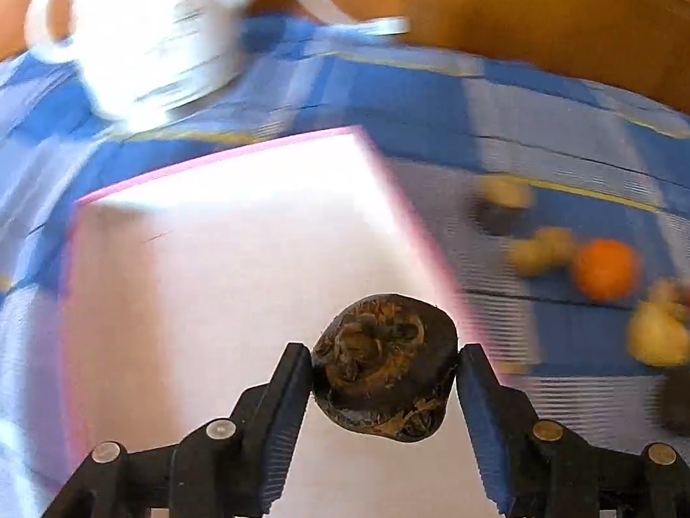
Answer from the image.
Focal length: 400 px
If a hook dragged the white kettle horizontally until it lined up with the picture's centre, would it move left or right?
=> Right
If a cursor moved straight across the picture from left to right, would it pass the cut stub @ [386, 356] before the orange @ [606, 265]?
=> Yes
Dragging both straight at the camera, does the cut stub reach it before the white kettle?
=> Yes
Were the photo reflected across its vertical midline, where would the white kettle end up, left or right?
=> Right
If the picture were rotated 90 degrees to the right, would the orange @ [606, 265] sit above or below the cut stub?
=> Below
